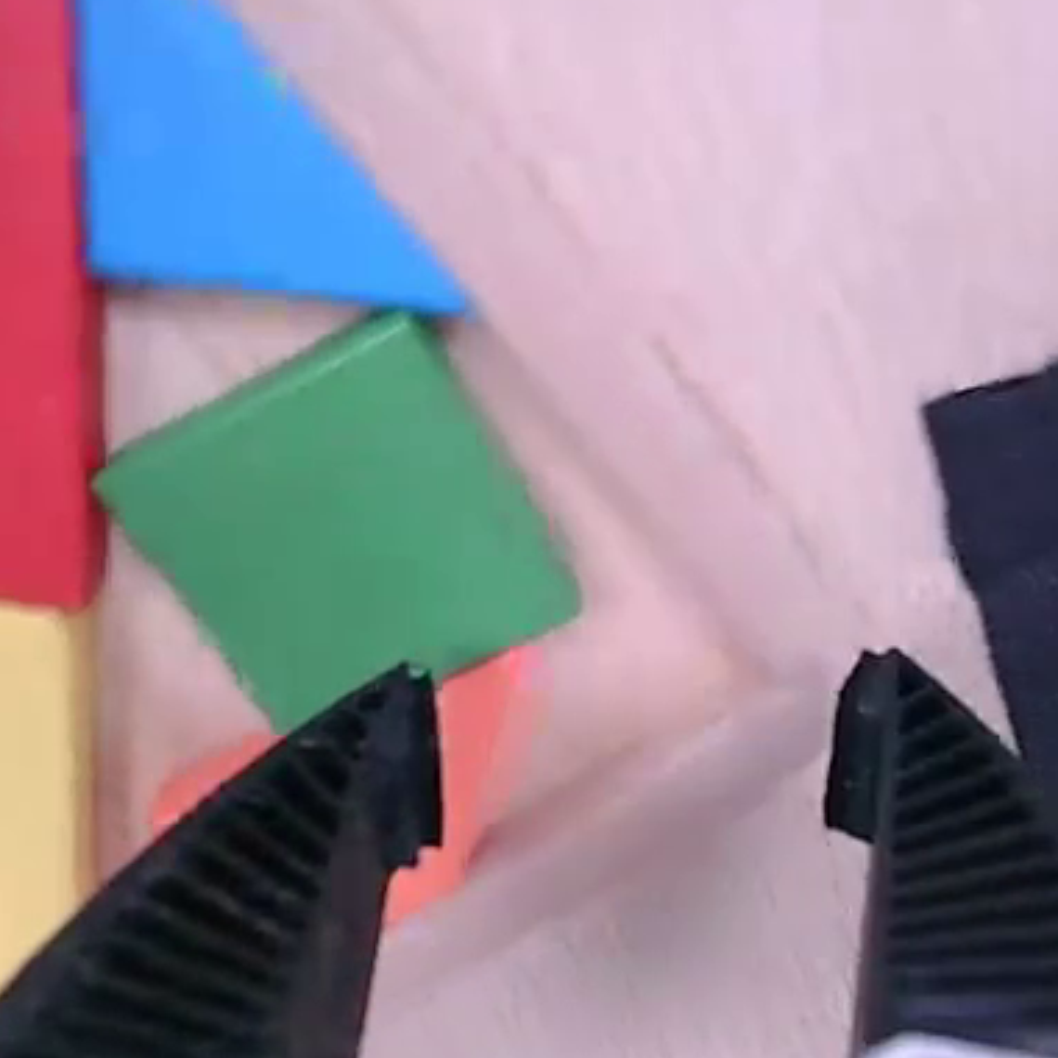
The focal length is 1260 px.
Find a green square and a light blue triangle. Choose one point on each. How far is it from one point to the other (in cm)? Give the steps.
Green square: pixel (335, 516), depth ≈ 12.7 cm
Light blue triangle: pixel (207, 154), depth ≈ 11.3 cm
Offset across the image ≈ 3.3 cm
Depth offset = 12.7 - 11.3 = 1.4 cm
Total distance = √(offset across the image² + depth offset²) = √(3.3² + 1.4²) = 3.6 cm
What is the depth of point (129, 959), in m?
0.09
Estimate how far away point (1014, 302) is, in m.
0.13
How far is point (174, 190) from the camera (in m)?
0.11
